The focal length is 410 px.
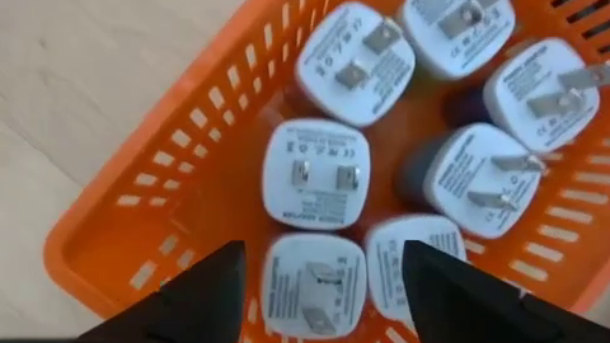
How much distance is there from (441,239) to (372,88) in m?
0.047

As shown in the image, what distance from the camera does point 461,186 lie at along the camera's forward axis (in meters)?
0.122

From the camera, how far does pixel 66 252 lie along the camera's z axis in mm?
84

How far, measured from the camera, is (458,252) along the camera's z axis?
12.0cm

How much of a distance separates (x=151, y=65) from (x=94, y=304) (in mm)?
87

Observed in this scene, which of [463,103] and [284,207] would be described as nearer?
[284,207]

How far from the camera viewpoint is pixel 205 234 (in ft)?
0.468

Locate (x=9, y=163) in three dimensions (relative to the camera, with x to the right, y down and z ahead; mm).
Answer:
(-101, -3, 134)

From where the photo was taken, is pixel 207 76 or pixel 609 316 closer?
pixel 207 76

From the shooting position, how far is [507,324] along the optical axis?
0.065 metres

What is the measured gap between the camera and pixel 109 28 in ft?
0.459

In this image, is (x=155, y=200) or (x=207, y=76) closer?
(x=207, y=76)

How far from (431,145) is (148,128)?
90 millimetres

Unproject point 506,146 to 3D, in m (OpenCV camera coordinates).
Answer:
(0.059, -0.007, 0.125)

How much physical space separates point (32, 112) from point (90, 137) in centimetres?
2.1

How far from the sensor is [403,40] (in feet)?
0.375

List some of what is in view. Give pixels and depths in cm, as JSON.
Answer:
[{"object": "orange tray", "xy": [168, 197], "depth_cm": 12.7}]

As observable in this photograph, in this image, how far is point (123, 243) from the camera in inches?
4.18
